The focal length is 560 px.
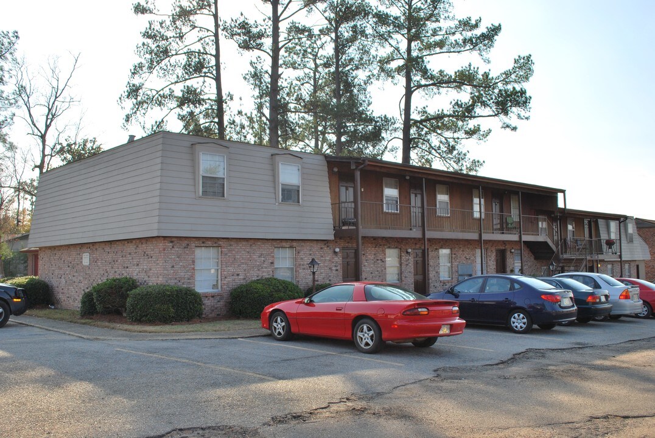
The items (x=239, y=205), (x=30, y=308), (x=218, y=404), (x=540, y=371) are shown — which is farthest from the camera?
(x=30, y=308)

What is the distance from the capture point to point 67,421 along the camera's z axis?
5.94 meters

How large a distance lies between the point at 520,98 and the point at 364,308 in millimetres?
22499

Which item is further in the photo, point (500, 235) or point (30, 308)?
point (500, 235)

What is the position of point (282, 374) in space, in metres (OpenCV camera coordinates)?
(-0.68, 2.34, 8.41)

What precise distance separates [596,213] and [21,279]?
30744 mm

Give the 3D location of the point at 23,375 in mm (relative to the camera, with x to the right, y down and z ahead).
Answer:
(-4452, 2295, 8188)

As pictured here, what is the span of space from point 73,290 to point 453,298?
14326 mm

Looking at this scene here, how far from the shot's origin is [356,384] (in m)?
7.81

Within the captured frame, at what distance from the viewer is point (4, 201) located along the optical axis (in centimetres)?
4194

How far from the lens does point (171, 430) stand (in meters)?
5.67

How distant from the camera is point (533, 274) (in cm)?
2911

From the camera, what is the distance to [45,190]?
2319 cm

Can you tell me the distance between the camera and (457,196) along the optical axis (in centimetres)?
2636

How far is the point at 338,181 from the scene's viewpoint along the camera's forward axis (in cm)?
2156

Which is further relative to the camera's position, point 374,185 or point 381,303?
point 374,185

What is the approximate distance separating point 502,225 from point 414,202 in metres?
5.88

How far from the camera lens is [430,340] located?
11.2 meters

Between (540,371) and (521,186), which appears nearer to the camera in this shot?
(540,371)

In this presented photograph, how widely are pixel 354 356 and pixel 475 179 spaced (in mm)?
15924

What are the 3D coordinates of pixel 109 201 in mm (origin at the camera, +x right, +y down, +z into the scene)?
(-7287, -579, 18672)

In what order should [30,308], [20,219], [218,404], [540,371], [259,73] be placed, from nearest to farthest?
1. [218,404]
2. [540,371]
3. [30,308]
4. [259,73]
5. [20,219]

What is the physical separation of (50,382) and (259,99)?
26.6m
